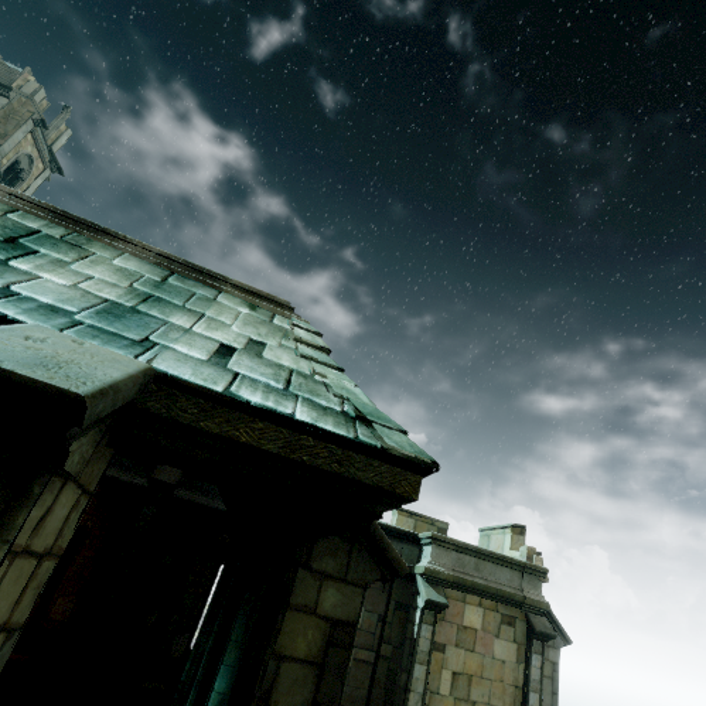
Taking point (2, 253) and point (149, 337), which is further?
point (2, 253)

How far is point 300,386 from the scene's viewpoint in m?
3.37

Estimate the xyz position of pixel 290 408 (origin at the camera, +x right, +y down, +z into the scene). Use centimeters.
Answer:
(-40, 37, 300)

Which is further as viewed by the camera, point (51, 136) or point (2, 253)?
point (51, 136)

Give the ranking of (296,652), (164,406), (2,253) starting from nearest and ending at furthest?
1. (164,406)
2. (2,253)
3. (296,652)

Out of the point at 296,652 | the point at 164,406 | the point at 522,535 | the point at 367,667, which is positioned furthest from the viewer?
the point at 522,535

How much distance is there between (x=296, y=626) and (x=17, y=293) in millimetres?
3484

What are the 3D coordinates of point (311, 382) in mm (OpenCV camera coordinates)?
(-309, 238, 3544)

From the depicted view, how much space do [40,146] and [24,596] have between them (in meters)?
38.9

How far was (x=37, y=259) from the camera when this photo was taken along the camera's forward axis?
140 inches

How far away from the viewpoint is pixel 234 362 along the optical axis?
3.31m

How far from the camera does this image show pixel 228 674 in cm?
660

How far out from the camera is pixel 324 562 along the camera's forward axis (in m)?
4.46

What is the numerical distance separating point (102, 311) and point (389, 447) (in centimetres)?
216

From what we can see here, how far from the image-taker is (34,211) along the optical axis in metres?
4.15

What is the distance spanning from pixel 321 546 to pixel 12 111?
123ft

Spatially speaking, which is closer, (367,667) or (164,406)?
(164,406)

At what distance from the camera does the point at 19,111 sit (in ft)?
101

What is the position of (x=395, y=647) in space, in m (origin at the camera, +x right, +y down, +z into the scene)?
(1.28, 8.73, 13.22)

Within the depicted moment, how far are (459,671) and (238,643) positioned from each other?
8.75m

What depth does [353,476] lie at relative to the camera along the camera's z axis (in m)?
2.91

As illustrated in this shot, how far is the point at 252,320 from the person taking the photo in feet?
13.5

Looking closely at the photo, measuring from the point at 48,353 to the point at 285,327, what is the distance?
211 centimetres
